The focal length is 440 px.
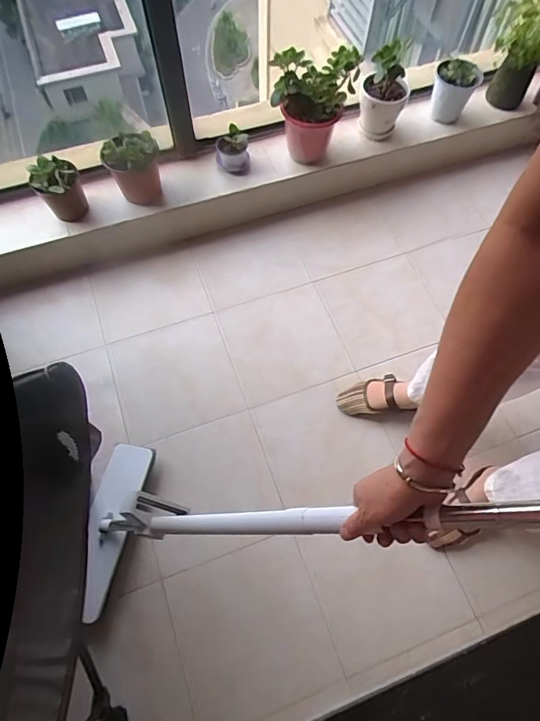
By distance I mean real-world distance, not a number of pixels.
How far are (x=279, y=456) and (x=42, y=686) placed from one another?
2.035ft

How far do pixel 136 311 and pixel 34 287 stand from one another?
28.6 cm

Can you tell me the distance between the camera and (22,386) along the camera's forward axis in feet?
1.97

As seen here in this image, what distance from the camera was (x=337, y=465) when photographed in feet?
3.41

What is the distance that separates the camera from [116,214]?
1185 millimetres

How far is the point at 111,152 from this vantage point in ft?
3.46

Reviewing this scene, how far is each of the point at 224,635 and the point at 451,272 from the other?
109.3 centimetres

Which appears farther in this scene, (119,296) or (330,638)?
(119,296)

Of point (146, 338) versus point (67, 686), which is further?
point (146, 338)

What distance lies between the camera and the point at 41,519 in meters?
0.62

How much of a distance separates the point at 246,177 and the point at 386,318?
555 millimetres

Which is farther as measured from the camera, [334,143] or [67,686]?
[334,143]

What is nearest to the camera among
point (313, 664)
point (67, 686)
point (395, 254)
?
point (67, 686)

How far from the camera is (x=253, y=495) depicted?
1.02 metres

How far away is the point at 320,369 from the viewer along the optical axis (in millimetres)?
1147

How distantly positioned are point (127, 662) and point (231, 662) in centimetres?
20.9

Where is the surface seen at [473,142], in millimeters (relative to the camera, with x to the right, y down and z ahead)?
(641, -686, 1385)

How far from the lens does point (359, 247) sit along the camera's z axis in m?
1.29

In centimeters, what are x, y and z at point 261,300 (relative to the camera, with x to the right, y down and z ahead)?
(-2.3, -16.7, 122.1)

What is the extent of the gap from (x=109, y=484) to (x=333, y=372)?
0.60 metres

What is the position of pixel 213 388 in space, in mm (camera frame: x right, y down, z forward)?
(-143, 71, 1120)

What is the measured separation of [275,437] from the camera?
3.525 feet

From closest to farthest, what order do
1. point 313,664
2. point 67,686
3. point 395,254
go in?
point 67,686 < point 313,664 < point 395,254
